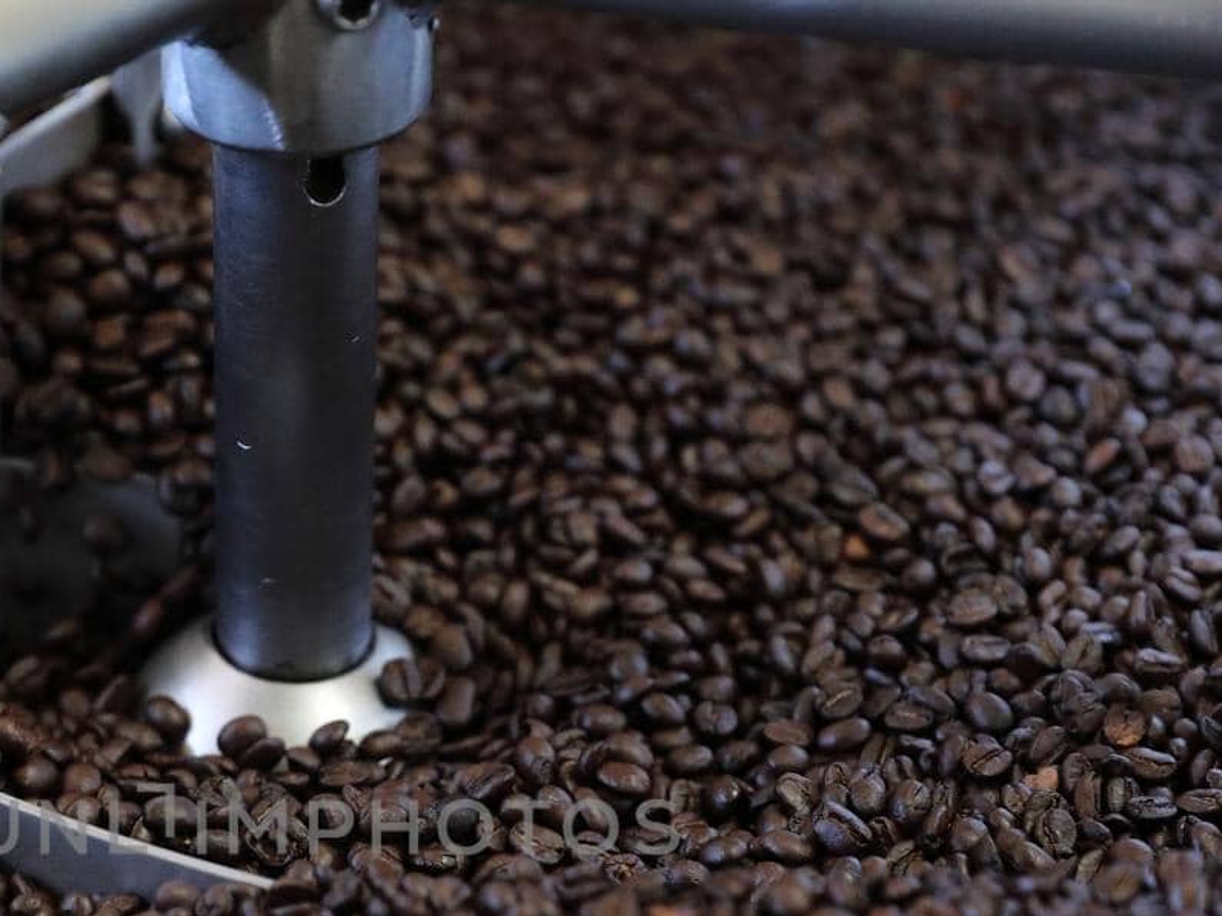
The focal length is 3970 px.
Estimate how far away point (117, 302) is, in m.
0.975
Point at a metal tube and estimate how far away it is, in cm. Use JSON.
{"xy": [298, 409], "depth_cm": 89.6}
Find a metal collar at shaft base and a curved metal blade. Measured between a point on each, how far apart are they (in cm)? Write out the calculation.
Metal collar at shaft base: pixel (269, 696), depth ≈ 92.6 cm
Curved metal blade: pixel (0, 815), depth ≈ 85.8 cm
Gap across the image ≈ 6.3 cm
Depth gap = 92.6 − 85.8 = 6.8 cm
Total distance = √(gap across the image² + depth gap²) = √(6.3² + 6.8²) = 9.3 cm
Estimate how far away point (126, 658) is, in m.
0.954
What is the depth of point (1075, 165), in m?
1.087
